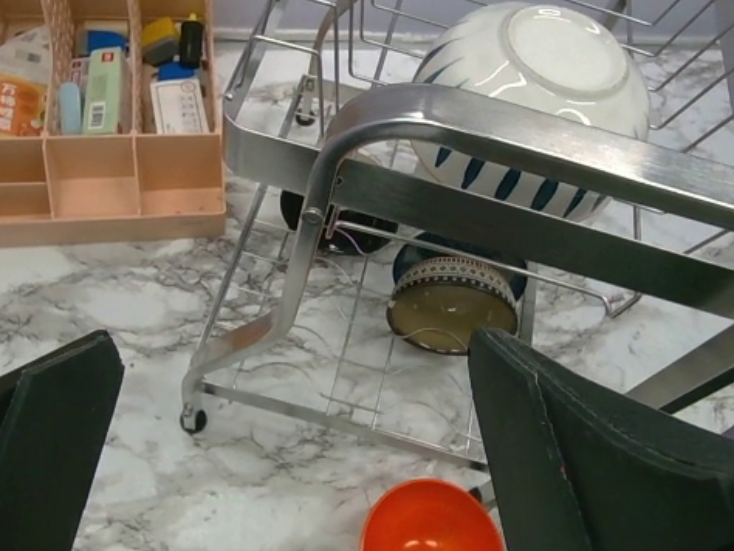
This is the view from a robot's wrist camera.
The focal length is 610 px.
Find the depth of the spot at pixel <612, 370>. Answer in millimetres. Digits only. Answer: 644
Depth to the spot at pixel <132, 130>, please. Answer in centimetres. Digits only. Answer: 55.9
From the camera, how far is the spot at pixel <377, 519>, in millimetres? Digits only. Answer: 471
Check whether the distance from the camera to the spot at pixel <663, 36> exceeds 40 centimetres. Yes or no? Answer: yes
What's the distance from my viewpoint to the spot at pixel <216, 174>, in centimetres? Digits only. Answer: 62.7
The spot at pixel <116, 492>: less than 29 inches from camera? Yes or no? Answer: yes
